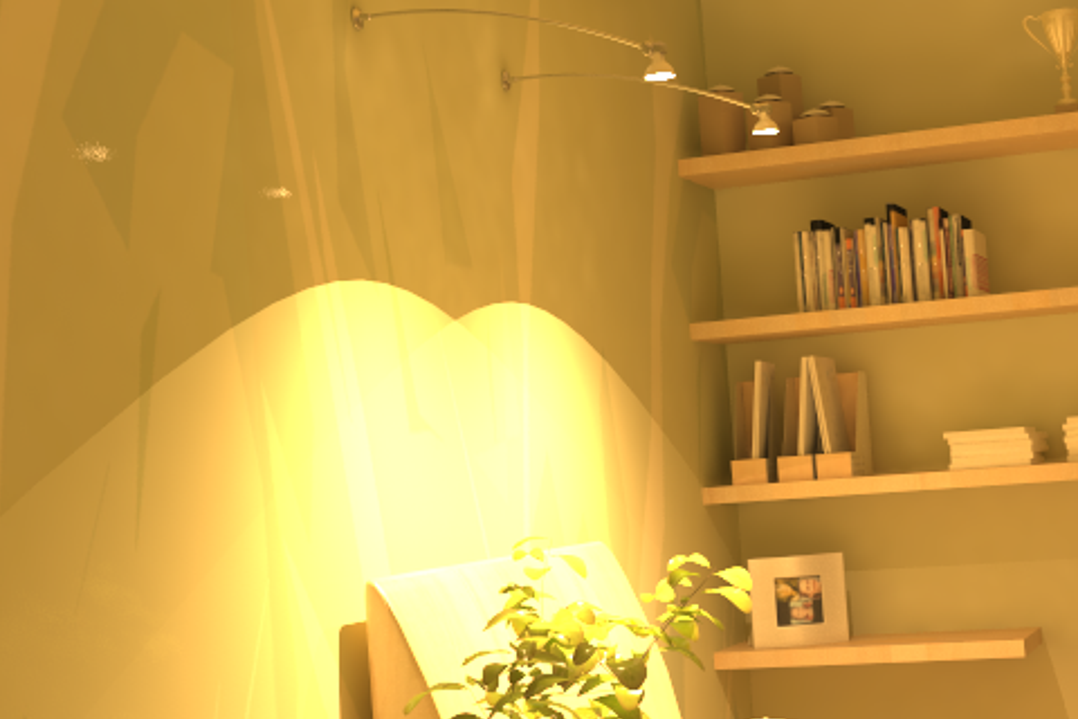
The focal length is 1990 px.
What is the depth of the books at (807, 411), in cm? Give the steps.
Edge pixels: (810, 355), (806, 456)
Physical span ≈ 24.6 cm
Span in pixels = √((810 − 806)² + (456 − 355)²) = 101 px
Depth = focal length × physical span / span in pixels = 1990 × 24.6 / 101 = 484.7 cm
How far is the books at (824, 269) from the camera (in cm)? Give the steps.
Edge pixels: (821, 219), (829, 309)
Physical span ≈ 22.1 cm
Span in pixels = √((829 − 821)² + (309 − 219)²) = 90 px
Depth = focal length × physical span / span in pixels = 1990 × 22.1 / 90 = 488.7 cm
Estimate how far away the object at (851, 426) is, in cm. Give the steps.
Edge pixels: (842, 372), (842, 479)
Physical span ≈ 26.1 cm
Span in pixels = 479 − 372 = 107 px
Depth = focal length × physical span / span in pixels = 1990 × 26.1 / 107 = 485.4 cm
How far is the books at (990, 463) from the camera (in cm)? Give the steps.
Edge pixels: (949, 466), (1042, 460)
Physical span ≈ 22.5 cm
Span in pixels = √((1042 − 949)² + (466 − 460)²) = 93 px
Depth = focal length × physical span / span in pixels = 1990 × 22.5 / 93 = 481.5 cm
